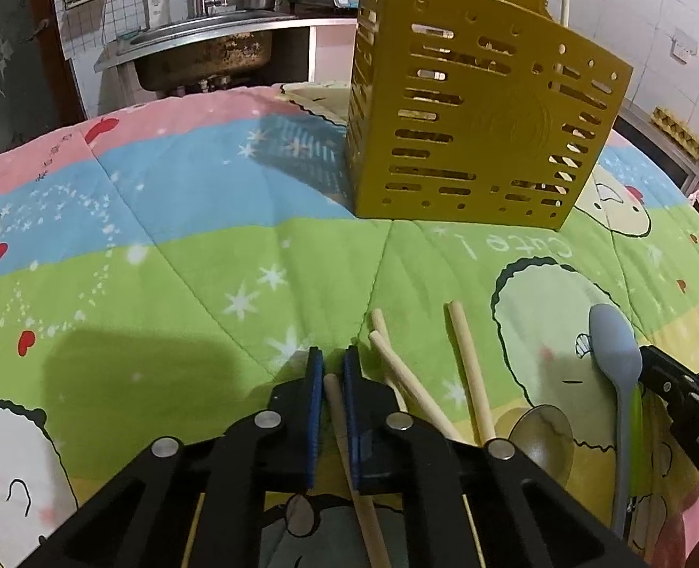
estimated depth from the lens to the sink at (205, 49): 27in
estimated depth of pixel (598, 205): 9in
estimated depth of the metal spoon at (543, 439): 4in
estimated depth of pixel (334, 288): 6in
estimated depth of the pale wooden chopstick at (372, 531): 3in
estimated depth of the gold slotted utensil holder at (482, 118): 5in
